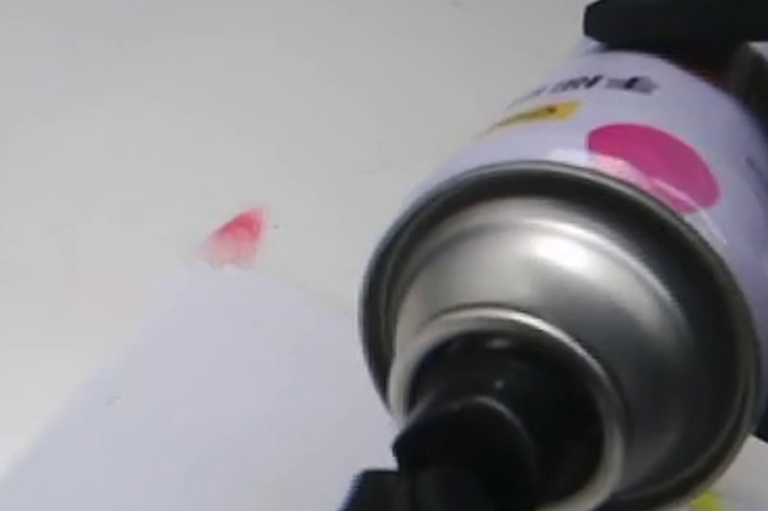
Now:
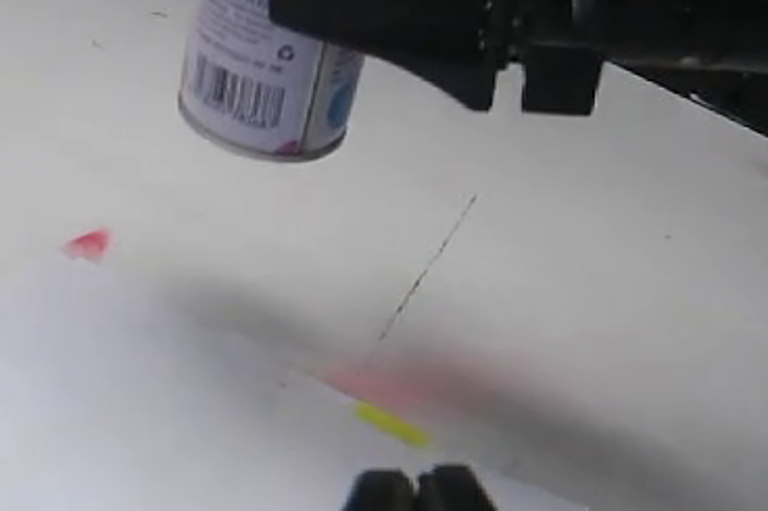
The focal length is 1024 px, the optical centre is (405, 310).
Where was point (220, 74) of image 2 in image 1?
moved
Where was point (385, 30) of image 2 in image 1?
moved
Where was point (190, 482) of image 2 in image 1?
out of view
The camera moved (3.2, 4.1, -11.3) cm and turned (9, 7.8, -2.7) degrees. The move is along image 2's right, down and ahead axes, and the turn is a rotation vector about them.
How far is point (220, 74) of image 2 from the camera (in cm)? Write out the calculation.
Same point in image 1: it moved, so can't triangulate
Depth by eye ~ 28.4 cm
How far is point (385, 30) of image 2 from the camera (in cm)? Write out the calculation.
Same point in image 1: it moved, so can't triangulate
Depth by eye ~ 26.4 cm
